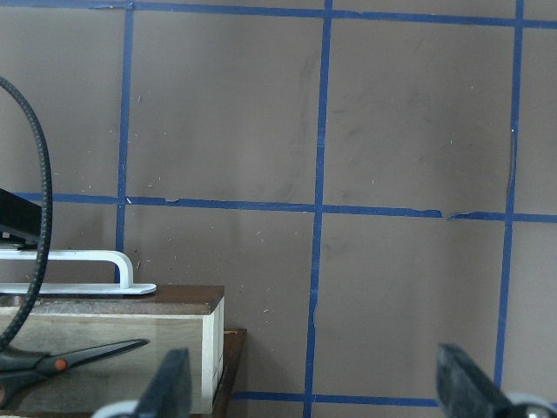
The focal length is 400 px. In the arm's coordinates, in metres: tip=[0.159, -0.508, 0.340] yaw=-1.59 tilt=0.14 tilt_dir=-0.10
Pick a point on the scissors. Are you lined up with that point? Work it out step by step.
Scissors: at (23, 369)
Where the gripper would land: (289, 265)
Error right in the image ~ -0.212 m
Error up in the image ~ -0.057 m
Image right, in the arm's axes = (cos(yaw), sin(yaw)) = (cos(-1.59), sin(-1.59)) = (-0.019, -1.000)
Image up, in the arm's axes = (-sin(yaw), cos(yaw)) = (1.000, -0.019)
Move = error right * image right + error up * image up = -0.212 * (-0.019, -1.000) + (-0.057) * (1.000, -0.019) = (-0.053, 0.213) m
Goal = tip + move = (0.159, -0.508) + (-0.053, 0.213) = (0.106, -0.295) m
Length of the move = sqrt((-0.053)**2 + 0.213**2) = 0.219 m
Lined up (within 0.02 m)? 0.219 >= 0.02, so no
